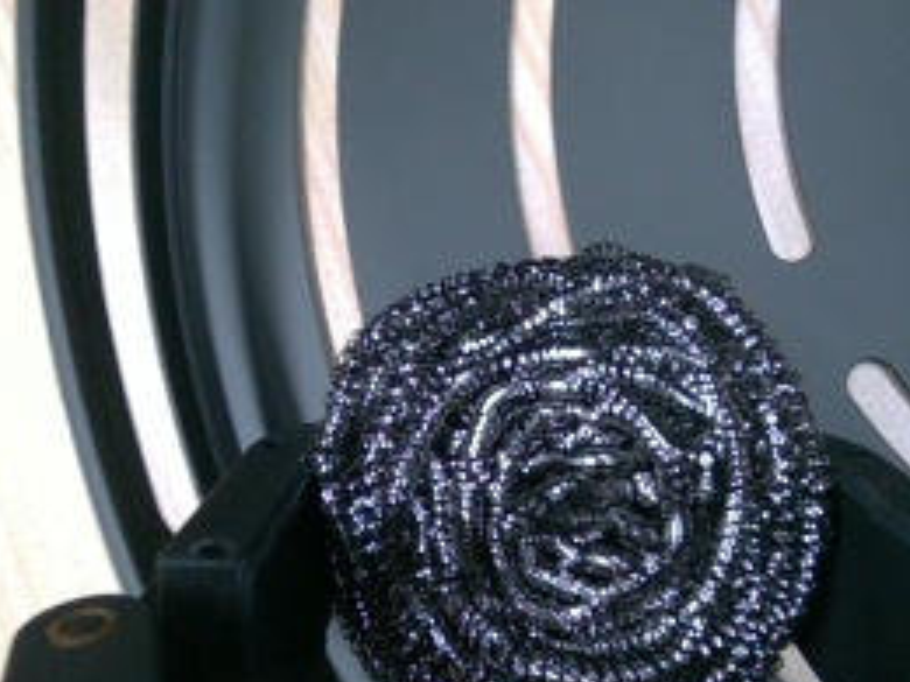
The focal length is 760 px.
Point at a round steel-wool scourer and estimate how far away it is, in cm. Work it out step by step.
Pixel: (575, 466)
Opposite edges: (333, 558), (823, 459)
Span in the image = sqrt((823 - 333)^2 + (558 - 459)^2) = 500 px
True span: about 4.6 cm
Distance = focal length * true span / span in the image = 760 * 4.6 / 500 = 7.0 cm
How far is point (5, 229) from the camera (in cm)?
15.2
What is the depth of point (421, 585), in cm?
6.7
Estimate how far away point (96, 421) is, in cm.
14.6
